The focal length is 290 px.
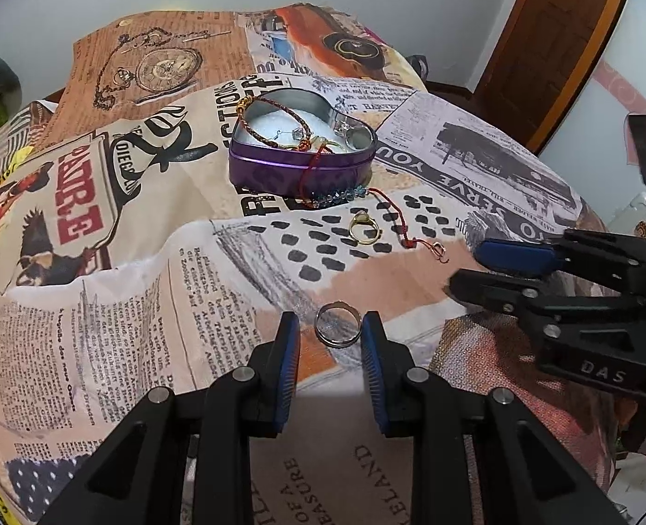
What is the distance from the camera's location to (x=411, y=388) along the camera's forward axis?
0.07 m

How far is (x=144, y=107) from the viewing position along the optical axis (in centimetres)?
33.6

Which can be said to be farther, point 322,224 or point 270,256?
point 322,224

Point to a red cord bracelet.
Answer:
(339, 197)

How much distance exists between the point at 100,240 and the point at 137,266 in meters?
0.05

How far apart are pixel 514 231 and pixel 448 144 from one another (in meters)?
0.12

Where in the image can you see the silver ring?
[337, 324]

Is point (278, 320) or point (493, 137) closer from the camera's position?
point (278, 320)

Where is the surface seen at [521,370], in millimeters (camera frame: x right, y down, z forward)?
(96, 54, 106)

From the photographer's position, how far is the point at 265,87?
0.24 metres

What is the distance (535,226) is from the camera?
0.19m

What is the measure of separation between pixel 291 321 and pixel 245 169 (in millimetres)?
104

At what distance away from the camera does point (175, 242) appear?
0.457ft

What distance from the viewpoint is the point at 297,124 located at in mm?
192

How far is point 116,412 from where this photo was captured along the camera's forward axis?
0.10 m

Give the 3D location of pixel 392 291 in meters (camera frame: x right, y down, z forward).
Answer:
(0.036, 0.015, 0.143)

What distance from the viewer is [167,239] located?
0.15 meters

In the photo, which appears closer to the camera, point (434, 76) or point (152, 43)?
point (152, 43)

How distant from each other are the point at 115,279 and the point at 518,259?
24.4 cm
